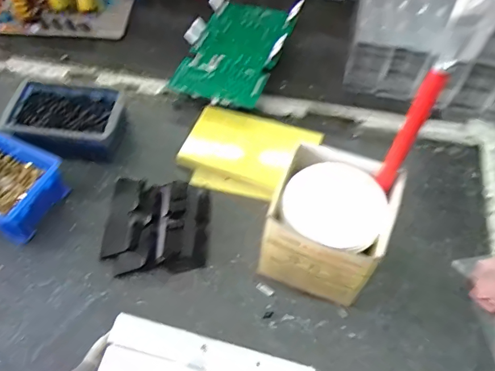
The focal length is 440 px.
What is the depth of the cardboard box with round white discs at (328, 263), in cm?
45.0
